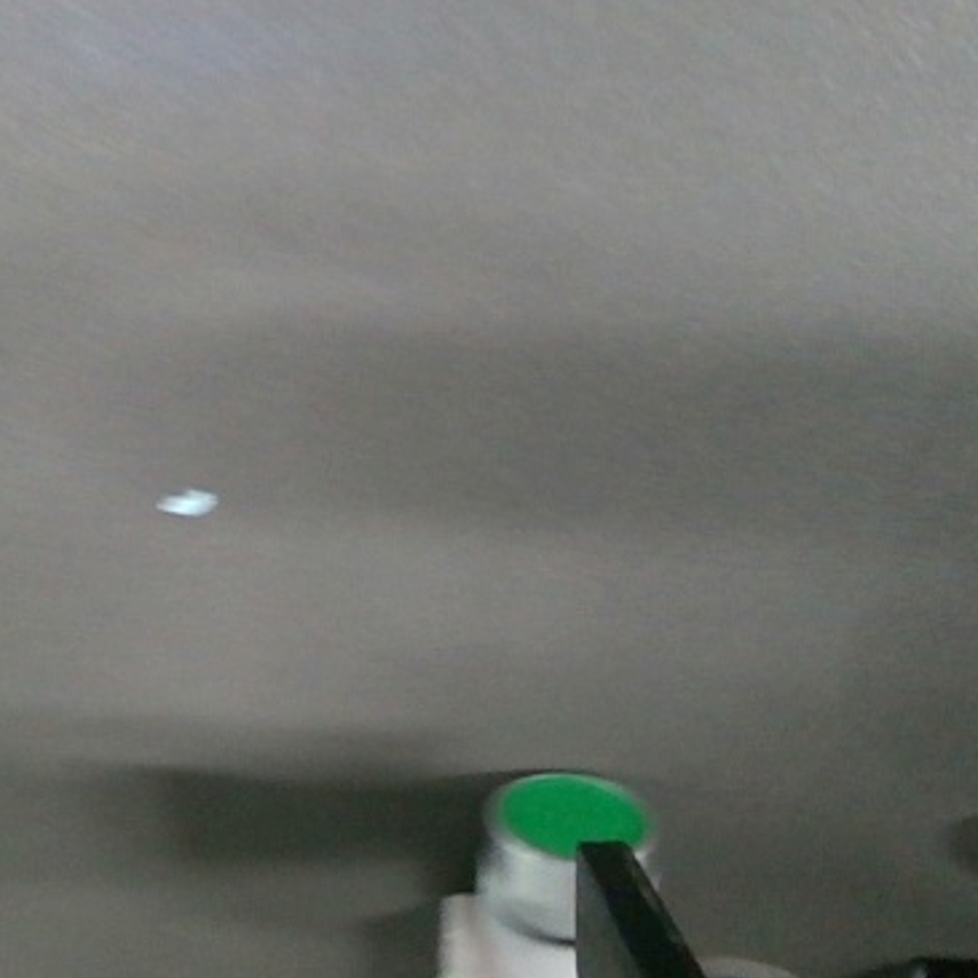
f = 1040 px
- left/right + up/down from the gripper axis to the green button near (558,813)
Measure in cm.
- right: 4.5 centimetres, up: 1.4 centimetres
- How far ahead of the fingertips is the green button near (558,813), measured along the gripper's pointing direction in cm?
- about 0.7 centimetres
